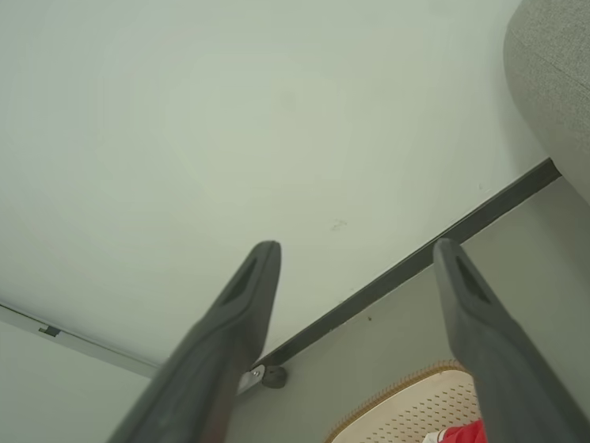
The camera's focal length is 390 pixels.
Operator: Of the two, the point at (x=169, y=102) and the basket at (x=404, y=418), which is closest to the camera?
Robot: The basket at (x=404, y=418)
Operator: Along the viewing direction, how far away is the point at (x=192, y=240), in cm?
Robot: 77.4 cm
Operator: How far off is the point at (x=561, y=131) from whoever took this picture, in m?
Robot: 0.316 m
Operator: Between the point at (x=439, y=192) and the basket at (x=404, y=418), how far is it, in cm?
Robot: 37.1 cm
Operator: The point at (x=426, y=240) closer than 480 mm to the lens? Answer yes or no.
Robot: No
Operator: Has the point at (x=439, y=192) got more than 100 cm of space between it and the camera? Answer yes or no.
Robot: No
